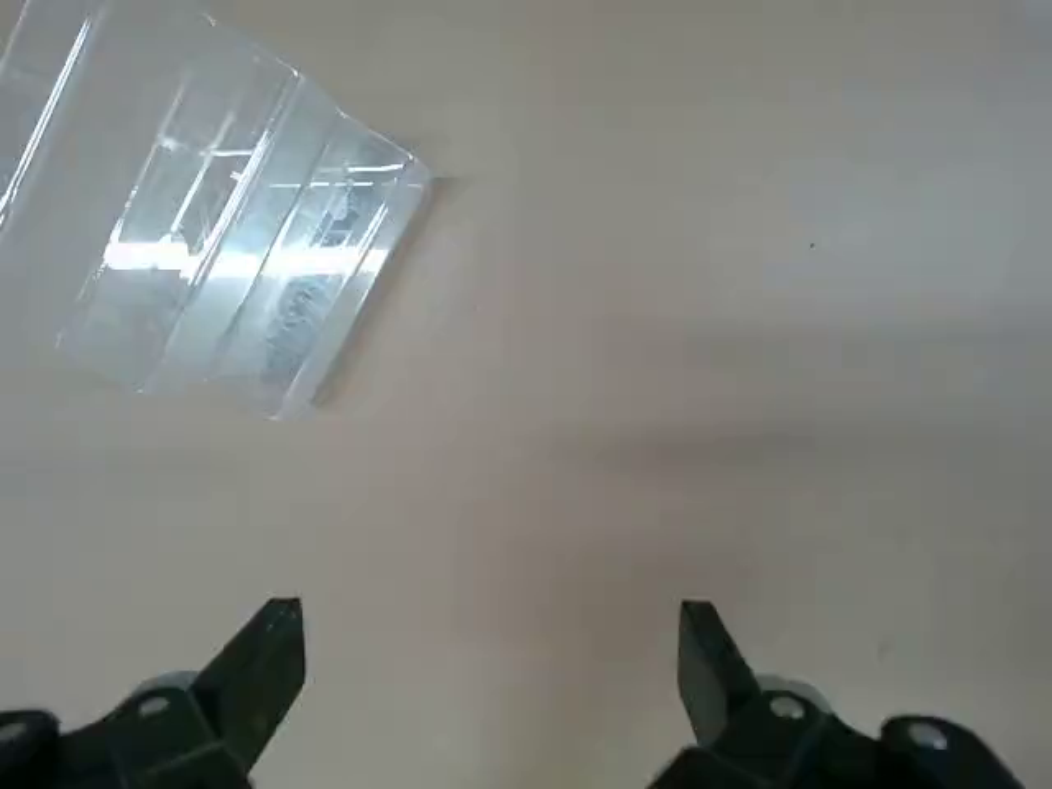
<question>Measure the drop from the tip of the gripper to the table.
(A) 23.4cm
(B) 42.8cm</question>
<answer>(B) 42.8cm</answer>
